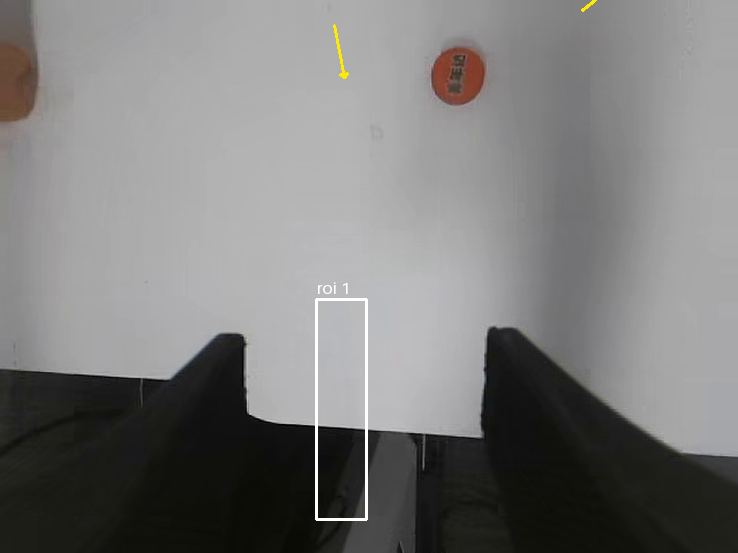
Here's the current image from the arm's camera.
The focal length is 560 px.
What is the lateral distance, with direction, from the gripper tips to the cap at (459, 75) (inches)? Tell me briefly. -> It's 2.2 inches right.
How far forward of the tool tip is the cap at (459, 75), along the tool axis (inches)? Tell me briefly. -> 8.9 inches in the pointing direction.
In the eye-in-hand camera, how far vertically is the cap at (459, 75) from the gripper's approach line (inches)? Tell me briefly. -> About 1.3 inches up.
